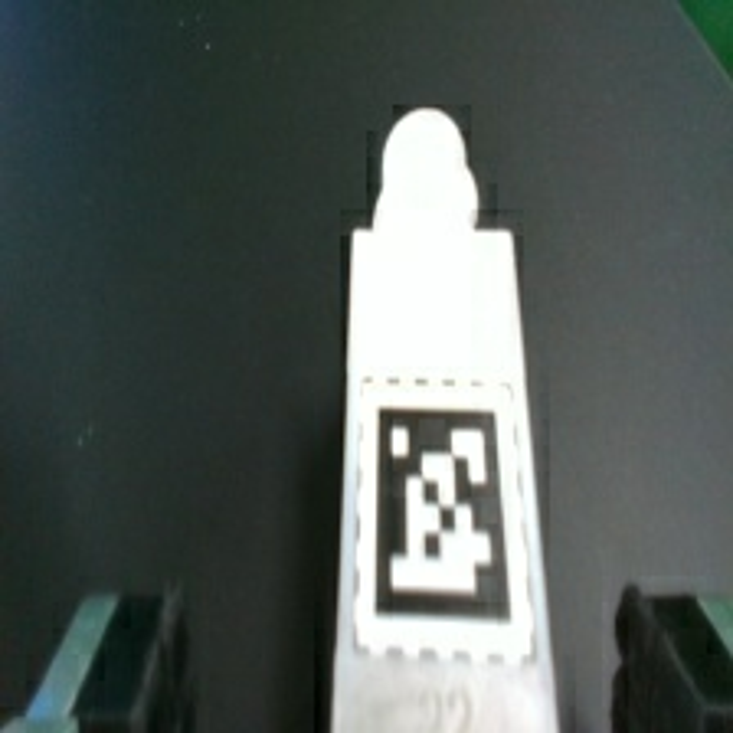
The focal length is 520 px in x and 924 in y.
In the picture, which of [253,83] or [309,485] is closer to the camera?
[309,485]

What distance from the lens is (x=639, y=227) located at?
139 millimetres

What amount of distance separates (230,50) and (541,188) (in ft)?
0.328

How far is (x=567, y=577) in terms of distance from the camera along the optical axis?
0.107m

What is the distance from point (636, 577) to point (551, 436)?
0.023 m

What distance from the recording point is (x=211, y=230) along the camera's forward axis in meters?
0.142

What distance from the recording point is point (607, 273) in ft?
0.439

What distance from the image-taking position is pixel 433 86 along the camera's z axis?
0.524ft

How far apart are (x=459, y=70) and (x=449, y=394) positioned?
3.71 inches

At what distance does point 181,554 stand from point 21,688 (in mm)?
33

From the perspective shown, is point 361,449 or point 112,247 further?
point 112,247

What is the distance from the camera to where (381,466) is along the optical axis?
3.24 inches

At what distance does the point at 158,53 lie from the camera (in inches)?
6.61

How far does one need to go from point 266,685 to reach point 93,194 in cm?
9.7

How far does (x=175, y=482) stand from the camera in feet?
0.384

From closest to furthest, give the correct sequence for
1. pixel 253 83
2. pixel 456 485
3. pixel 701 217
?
1. pixel 456 485
2. pixel 701 217
3. pixel 253 83

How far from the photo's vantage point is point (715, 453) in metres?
0.116

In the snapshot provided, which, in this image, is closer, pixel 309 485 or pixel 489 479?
pixel 489 479

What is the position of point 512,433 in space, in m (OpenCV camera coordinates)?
(0.023, 0.007, 0.083)

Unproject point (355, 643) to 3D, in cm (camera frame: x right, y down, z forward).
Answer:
(-0.2, 2.2, 7.3)

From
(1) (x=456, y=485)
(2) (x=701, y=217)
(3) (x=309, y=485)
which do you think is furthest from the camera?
(2) (x=701, y=217)

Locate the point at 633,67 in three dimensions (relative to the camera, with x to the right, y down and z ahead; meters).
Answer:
(0.080, -0.051, 0.160)

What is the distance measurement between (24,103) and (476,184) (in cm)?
14.0
